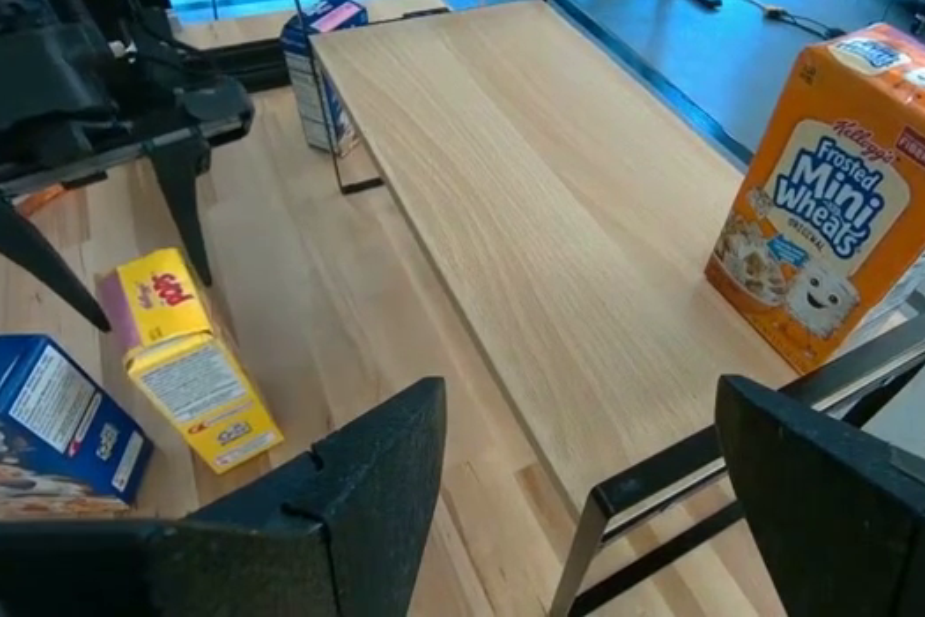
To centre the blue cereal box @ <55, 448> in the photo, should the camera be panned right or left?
left
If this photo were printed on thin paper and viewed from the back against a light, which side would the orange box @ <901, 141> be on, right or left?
left
